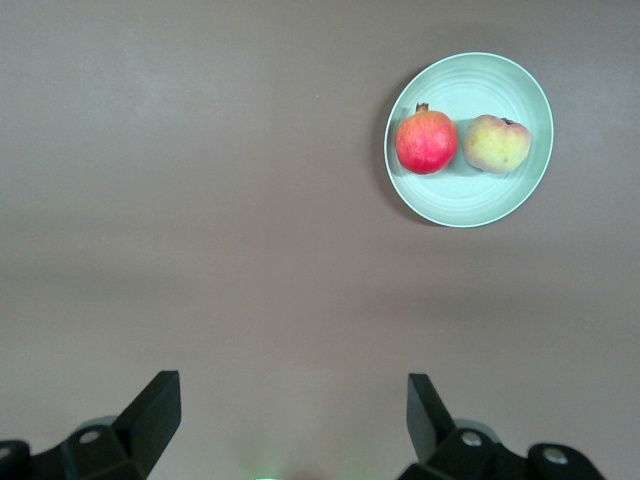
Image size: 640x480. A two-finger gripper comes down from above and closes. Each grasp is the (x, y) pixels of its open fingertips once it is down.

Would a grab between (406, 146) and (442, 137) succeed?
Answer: No

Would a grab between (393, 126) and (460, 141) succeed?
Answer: Yes

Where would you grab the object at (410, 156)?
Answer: [[390, 153], [458, 130]]

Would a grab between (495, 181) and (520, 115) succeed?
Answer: Yes

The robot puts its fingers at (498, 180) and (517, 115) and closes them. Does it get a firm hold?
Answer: Yes

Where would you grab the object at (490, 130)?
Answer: [[491, 180], [496, 107]]

